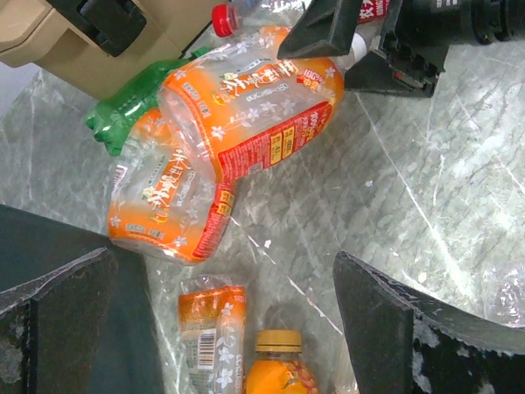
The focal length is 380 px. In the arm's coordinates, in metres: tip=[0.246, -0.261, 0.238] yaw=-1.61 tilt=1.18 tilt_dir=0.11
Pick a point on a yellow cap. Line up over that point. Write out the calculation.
Yellow cap: pixel (276, 341)
Spot straight below the gripper: (315, 290)
Gap right in the picture: about -0.027 m
Gap up in the picture: about -0.043 m
Picture right, in the arm's axes = (cos(yaw), sin(yaw)) = (cos(-1.61), sin(-1.61)) = (-0.039, -0.999)
Picture up, in the arm's axes = (-sin(yaw), cos(yaw)) = (0.999, -0.039)
Move = gap right * picture right + gap up * picture up = -0.027 * (-0.039, -0.999) + (-0.043) * (0.999, -0.039) = (-0.042, 0.029) m
Goal = tip + move = (0.246, -0.261) + (-0.042, 0.029) = (0.204, -0.232) m
Distance to move = sqrt((-0.042)^2 + 0.029^2) = 0.051 m
Already lined up (within 0.02 m)? 0.051 >= 0.02, so no
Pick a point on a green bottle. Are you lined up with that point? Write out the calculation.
Green bottle: pixel (115, 114)
Spot straight below the gripper: (315, 290)
Gap right in the picture: about -0.191 m
Gap up in the picture: about 0.183 m
Picture right, in the arm's axes = (cos(yaw), sin(yaw)) = (cos(-1.61), sin(-1.61)) = (-0.039, -0.999)
Picture up, in the arm's axes = (-sin(yaw), cos(yaw)) = (0.999, -0.039)
Move = gap right * picture right + gap up * picture up = -0.191 * (-0.039, -0.999) + 0.183 * (0.999, -0.039) = (0.190, 0.184) m
Goal = tip + move = (0.246, -0.261) + (0.190, 0.184) = (0.436, -0.077) m
Distance to move = sqrt(0.190^2 + 0.184^2) = 0.264 m
Lined up (within 0.02 m)? 0.264 >= 0.02, so no
